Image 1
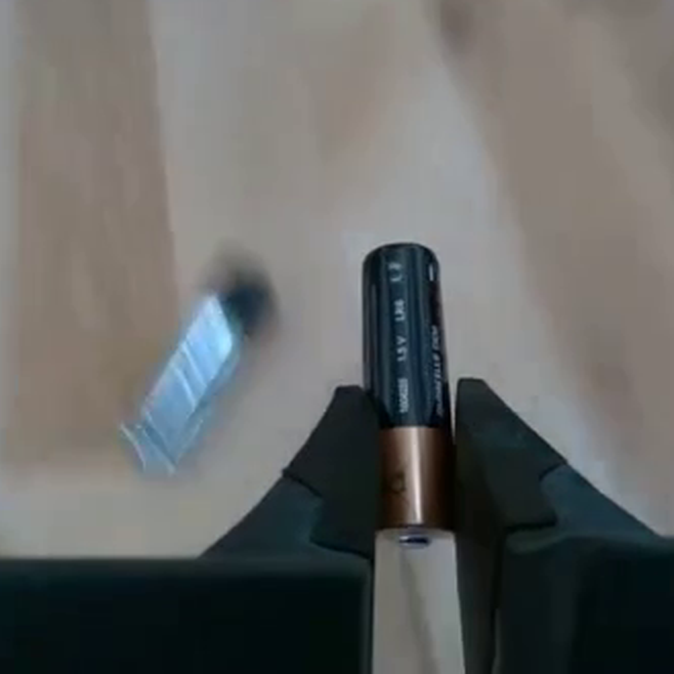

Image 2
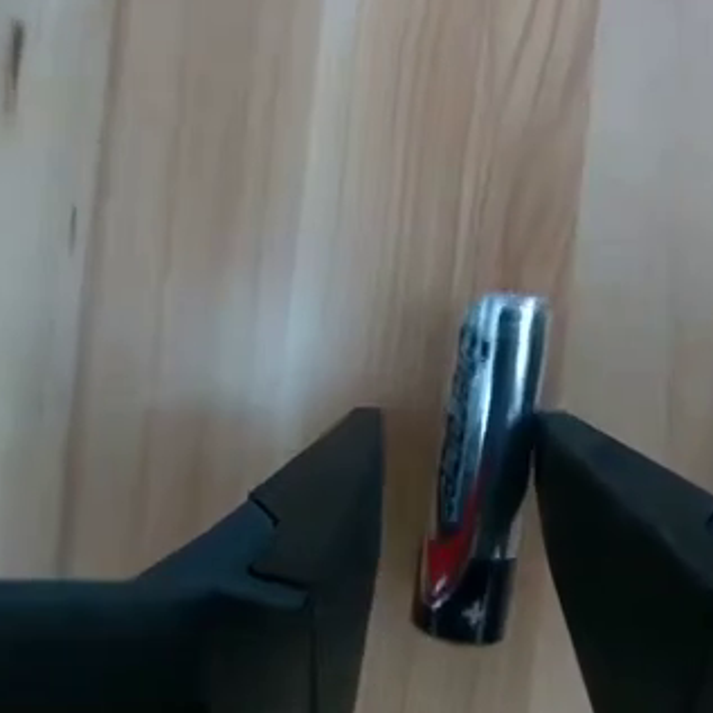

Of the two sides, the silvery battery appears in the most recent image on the right.
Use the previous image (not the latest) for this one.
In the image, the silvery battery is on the left.
